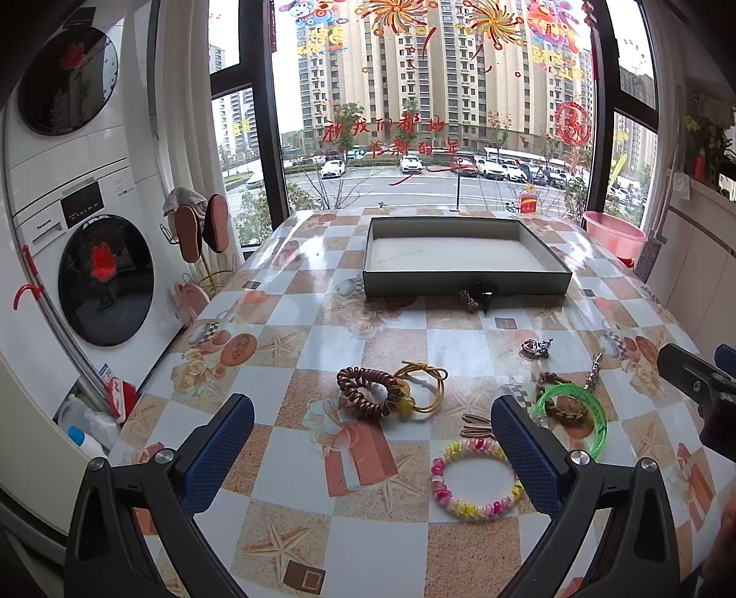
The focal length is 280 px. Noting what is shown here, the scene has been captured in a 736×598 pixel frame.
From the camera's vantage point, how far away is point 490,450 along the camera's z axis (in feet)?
0.598

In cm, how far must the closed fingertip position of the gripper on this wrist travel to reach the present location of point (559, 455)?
8.8

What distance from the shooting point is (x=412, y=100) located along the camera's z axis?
3.339 feet

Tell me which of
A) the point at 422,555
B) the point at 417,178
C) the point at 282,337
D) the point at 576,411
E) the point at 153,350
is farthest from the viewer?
the point at 417,178

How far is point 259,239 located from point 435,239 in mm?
1357

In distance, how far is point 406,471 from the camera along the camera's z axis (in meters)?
0.180

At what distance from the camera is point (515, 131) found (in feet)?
3.398

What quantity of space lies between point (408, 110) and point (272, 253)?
1059mm

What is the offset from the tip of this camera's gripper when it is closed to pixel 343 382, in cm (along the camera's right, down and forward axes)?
(-2.3, 2.1, 10.1)

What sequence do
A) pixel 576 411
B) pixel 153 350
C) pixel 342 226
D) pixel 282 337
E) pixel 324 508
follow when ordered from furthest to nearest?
pixel 153 350
pixel 342 226
pixel 282 337
pixel 576 411
pixel 324 508

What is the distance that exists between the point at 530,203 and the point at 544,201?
92mm

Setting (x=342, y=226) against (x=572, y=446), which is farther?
(x=342, y=226)

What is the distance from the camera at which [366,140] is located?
1.150 meters

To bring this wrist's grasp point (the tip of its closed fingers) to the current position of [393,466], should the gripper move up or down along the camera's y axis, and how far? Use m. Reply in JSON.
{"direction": "down", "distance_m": 0.074}

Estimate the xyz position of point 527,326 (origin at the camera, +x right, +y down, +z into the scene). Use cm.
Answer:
(18.1, 1.3, 29.4)

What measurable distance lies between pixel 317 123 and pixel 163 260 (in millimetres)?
959

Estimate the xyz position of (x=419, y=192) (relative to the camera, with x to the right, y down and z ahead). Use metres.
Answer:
(0.238, -0.606, 1.299)

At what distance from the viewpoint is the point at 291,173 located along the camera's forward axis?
127.4 cm

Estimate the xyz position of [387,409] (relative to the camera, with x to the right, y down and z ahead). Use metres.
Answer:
(0.013, 0.074, 0.214)

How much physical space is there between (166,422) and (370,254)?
0.355 meters

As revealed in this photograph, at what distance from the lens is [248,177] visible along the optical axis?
130.5 centimetres

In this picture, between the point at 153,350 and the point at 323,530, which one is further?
the point at 153,350

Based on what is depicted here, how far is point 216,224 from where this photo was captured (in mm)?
980

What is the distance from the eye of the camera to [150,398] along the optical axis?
228 millimetres

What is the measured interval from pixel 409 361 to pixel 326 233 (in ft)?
1.237

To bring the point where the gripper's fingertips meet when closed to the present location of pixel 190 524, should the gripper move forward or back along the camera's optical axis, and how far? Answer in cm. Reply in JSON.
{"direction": "back", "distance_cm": 8.9}
